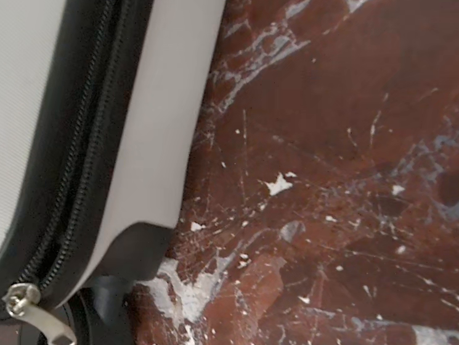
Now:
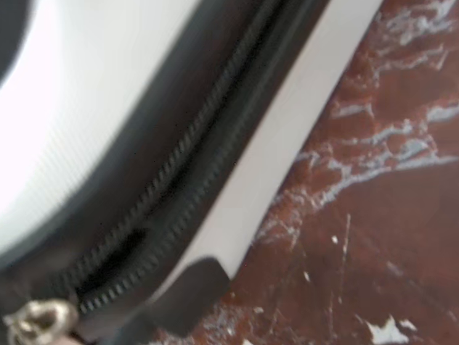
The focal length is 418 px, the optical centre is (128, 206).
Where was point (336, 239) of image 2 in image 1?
[238, 130]
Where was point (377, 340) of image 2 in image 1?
[273, 192]
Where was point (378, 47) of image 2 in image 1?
out of view
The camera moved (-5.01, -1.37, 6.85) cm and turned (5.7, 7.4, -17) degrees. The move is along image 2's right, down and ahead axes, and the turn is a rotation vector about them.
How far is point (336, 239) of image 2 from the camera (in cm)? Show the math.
Same point in image 1: (238, 130)
Lens distortion: small, but non-square pixels can throw off triangulation
Depth by eye ≈ 17.4 cm
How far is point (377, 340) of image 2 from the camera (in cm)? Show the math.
Same point in image 1: (273, 192)
Lens distortion: small, but non-square pixels can throw off triangulation
Depth by eye ≈ 15.6 cm
